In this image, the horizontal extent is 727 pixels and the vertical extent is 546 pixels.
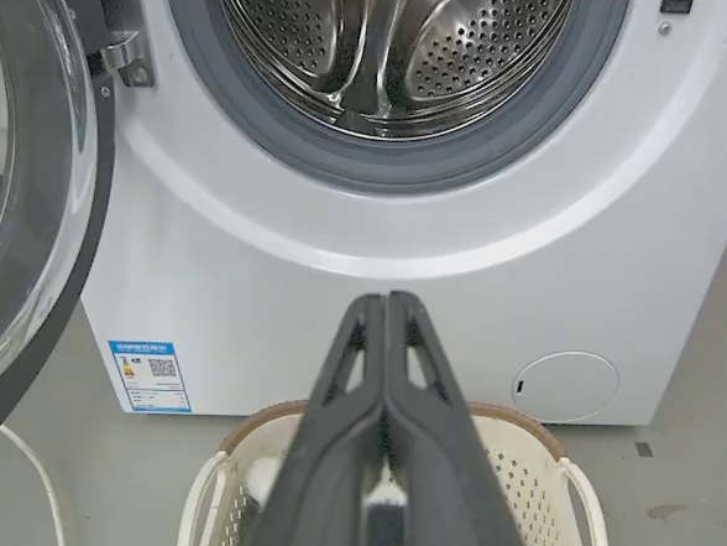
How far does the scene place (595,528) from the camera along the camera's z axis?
0.42 meters

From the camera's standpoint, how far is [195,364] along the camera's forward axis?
0.65 m

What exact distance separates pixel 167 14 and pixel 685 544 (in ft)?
2.24

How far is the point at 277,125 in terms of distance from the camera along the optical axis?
1.674 ft

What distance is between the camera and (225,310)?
0.60m

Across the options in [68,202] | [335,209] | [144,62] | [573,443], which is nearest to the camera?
[68,202]

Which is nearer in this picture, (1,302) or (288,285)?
(1,302)

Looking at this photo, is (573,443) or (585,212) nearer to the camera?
(585,212)

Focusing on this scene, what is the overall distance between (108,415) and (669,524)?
0.65 meters

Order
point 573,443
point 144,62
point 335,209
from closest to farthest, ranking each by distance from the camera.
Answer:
1. point 144,62
2. point 335,209
3. point 573,443

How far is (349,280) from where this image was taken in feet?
1.87

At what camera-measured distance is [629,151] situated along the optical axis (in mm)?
491

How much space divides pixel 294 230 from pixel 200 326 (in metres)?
0.15

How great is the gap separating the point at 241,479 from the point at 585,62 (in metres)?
0.45

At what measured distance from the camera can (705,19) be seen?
42.7cm

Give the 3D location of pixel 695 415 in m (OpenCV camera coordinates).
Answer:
(0.411, 0.178, 0.720)

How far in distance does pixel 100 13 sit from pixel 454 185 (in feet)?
0.98

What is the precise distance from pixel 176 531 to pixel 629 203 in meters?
0.54

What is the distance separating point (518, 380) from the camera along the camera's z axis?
0.64m

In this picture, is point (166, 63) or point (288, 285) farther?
point (288, 285)

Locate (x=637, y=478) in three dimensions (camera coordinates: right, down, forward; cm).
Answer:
(30.5, 23.1, 65.5)

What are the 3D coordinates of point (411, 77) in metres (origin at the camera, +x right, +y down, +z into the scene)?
(0.065, -0.274, 0.845)

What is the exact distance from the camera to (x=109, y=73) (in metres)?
0.45
